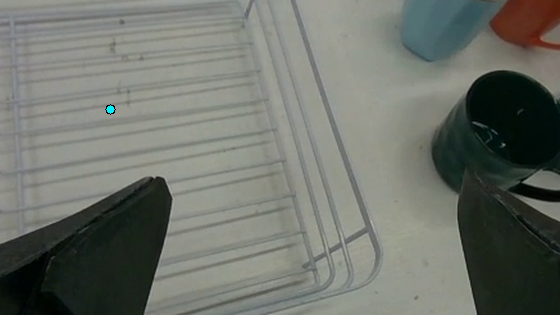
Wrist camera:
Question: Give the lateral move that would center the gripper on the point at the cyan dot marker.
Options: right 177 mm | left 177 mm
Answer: left 177 mm

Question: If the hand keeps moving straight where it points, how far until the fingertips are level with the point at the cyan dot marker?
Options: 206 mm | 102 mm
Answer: 206 mm

